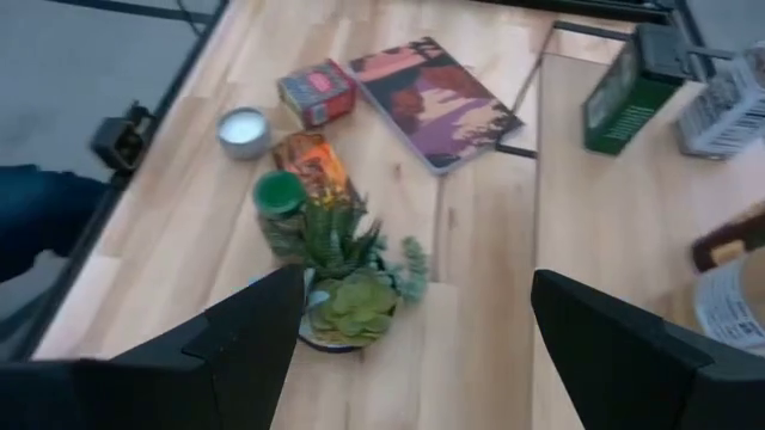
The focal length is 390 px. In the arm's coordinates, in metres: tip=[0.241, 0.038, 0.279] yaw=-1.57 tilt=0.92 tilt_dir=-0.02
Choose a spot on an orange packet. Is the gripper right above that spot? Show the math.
Orange packet: pixel (308, 155)
Going straight down, the gripper lands at: (386, 405)
Error right in the picture ≈ -0.094 m
Error up in the picture ≈ 0.264 m
Picture right, in the arm's axes = (cos(yaw), sin(yaw)) = (cos(-1.57), sin(-1.57)) = (0.001, -1.000)
Picture up, in the arm's axes = (-sin(yaw), cos(yaw)) = (1.000, 0.001)
Move = error right × picture right + error up × picture up = -0.094 × (0.001, -1.000) + 0.264 × (1.000, 0.001) = (0.264, 0.094) m
New position = tip + move = (0.241, 0.038) + (0.264, 0.094) = (0.505, 0.132) m
Distance to move = √(0.264² + 0.094²) = 0.280 m
Lined up (within 0.02 m)? 0.280 ≥ 0.02, so no
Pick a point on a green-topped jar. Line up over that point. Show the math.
Green-topped jar: pixel (281, 196)
Going straight down, the gripper lands at: (386, 405)
Error right in the picture ≈ -0.094 m
Error up in the picture ≈ 0.149 m
Picture right, in the arm's axes = (cos(yaw), sin(yaw)) = (cos(-1.57), sin(-1.57)) = (0.001, -1.000)
Picture up, in the arm's axes = (-sin(yaw), cos(yaw)) = (1.000, 0.001)
Move = error right × picture right + error up × picture up = -0.094 × (0.001, -1.000) + 0.149 × (1.000, 0.001) = (0.149, 0.094) m
New position = tip + move = (0.241, 0.038) + (0.149, 0.094) = (0.390, 0.132) m
Distance to move = √(0.149² + 0.094²) = 0.176 m
Lined up before moving (within 0.02 m)? 0.176 ≥ 0.02, so no
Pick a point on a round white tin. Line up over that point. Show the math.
Round white tin: pixel (243, 129)
Going straight down, the gripper lands at: (386, 405)
Error right in the picture ≈ -0.175 m
Error up in the picture ≈ 0.293 m
Picture right, in the arm's axes = (cos(yaw), sin(yaw)) = (cos(-1.57), sin(-1.57)) = (0.001, -1.000)
Picture up, in the arm's axes = (-sin(yaw), cos(yaw)) = (1.000, 0.001)
Move = error right × picture right + error up × picture up = -0.175 × (0.001, -1.000) + 0.293 × (1.000, 0.001) = (0.293, 0.175) m
New position = tip + move = (0.241, 0.038) + (0.293, 0.175) = (0.534, 0.213) m
Distance to move = √(0.293² + 0.175²) = 0.341 m
Lined up before moving (within 0.02 m)? 0.341 ≥ 0.02, so no
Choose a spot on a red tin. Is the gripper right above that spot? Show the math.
Red tin: pixel (318, 92)
Going straight down, the gripper lands at: (386, 405)
Error right in the picture ≈ -0.088 m
Error up in the picture ≈ 0.345 m
Picture right, in the arm's axes = (cos(yaw), sin(yaw)) = (cos(-1.57), sin(-1.57)) = (0.001, -1.000)
Picture up, in the arm's axes = (-sin(yaw), cos(yaw)) = (1.000, 0.001)
Move = error right × picture right + error up × picture up = -0.088 × (0.001, -1.000) + 0.345 × (1.000, 0.001) = (0.345, 0.088) m
New position = tip + move = (0.241, 0.038) + (0.345, 0.088) = (0.586, 0.126) m
Distance to move = √(0.345² + 0.088²) = 0.356 m
Lined up (within 0.02 m)? 0.356 ≥ 0.02, so no
